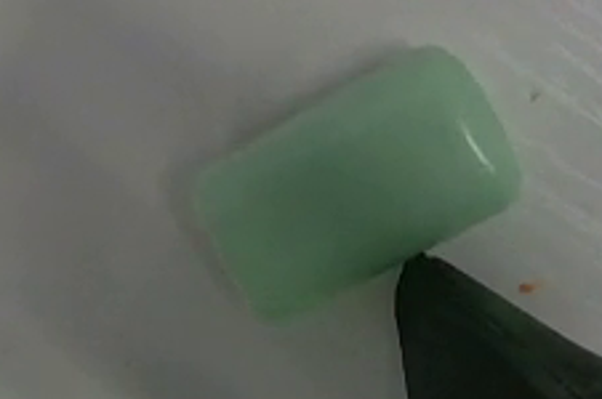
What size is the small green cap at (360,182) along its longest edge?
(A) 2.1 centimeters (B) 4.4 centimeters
(B) 4.4 centimeters
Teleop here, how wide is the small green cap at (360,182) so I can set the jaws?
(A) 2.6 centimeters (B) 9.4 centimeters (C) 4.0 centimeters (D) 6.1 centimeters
(A) 2.6 centimeters
